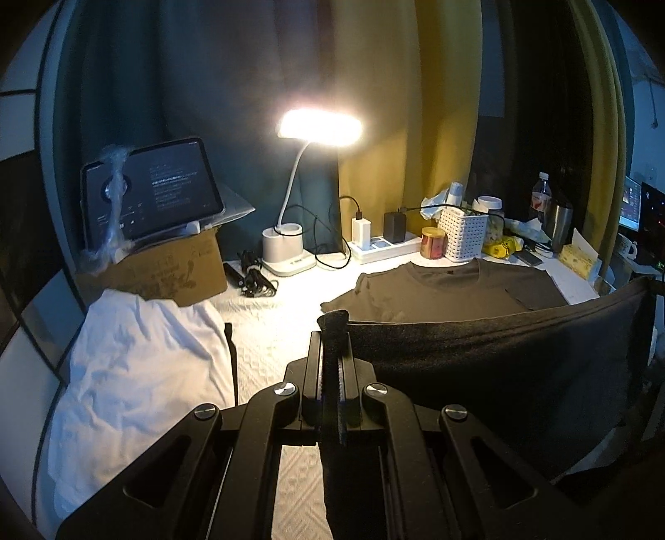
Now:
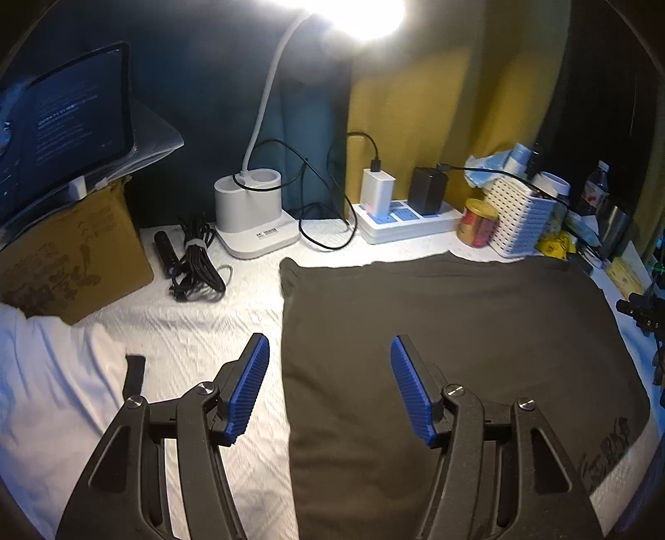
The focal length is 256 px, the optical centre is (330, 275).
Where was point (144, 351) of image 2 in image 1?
[231, 321]
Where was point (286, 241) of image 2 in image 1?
[308, 266]
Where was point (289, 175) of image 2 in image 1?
[306, 226]
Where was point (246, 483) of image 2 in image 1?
hidden
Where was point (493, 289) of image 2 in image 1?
[441, 279]
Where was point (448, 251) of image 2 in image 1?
[409, 262]
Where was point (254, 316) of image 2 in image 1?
[297, 303]
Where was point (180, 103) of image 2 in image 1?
[240, 182]
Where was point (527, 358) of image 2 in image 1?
[464, 313]
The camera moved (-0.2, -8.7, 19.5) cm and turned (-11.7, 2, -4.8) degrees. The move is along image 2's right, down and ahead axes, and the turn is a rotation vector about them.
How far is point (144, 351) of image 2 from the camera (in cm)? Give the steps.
In image 1: (231, 321)
Lens distortion: too large to triangulate
Estimated depth ≈ 18.2 cm
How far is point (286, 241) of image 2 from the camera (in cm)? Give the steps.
In image 1: (308, 266)
Lens distortion: small
With the camera's turn undone = (308, 266) rotated by (11.7, -2, 4.8) degrees = (301, 210)
Disparity in y = 210 − 241 = -31 px
Pixels from centre = 210 − 275 = -65 px
Depth = (focal length × move down − pixels from centre × move ahead) / disparity = (256 × (-8.7) − (-65) × 19.5) / (-31) = (-2227.2 − (-1267.5)) / (-31) = -959.7 / (-31) = 31.0 cm
